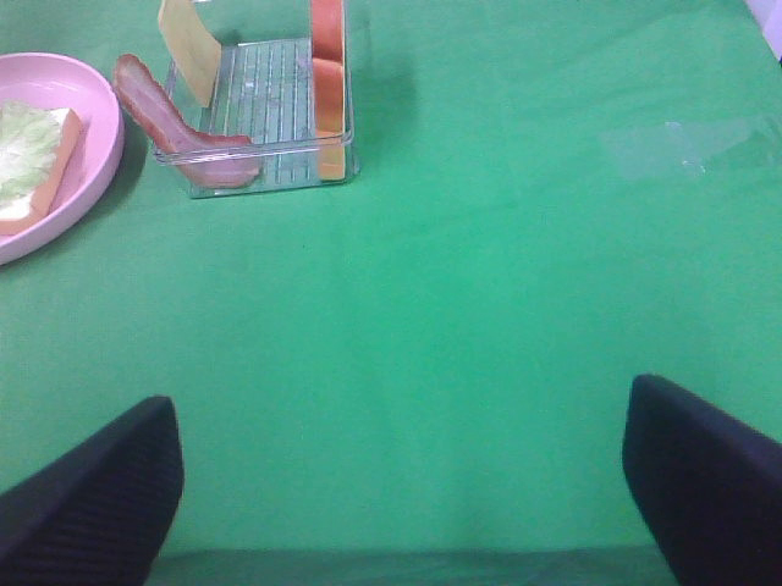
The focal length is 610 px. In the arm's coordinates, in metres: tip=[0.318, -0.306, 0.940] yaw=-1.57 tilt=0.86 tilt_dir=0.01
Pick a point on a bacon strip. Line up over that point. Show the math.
Bacon strip: at (142, 97)
Spot straight below the gripper: (386, 532)
Error right in the image ≈ -0.152 m
Error up in the image ≈ 0.252 m
Image right, in the arm's axes = (cos(yaw), sin(yaw)) = (cos(-1.57), sin(-1.57)) = (0.001, -1.000)
Image up, in the arm's axes = (-sin(yaw), cos(yaw)) = (1.000, 0.001)
Move = error right × image right + error up × image up = -0.152 × (0.001, -1.000) + 0.252 × (1.000, 0.001) = (0.252, 0.152) m
Goal = tip + move = (0.318, -0.306) + (0.252, 0.152) = (0.570, -0.154) m
Distance to move = √(0.252² + 0.152²) = 0.294 m
Lined up already (within 0.02 m)? 0.294 ≥ 0.02, so no
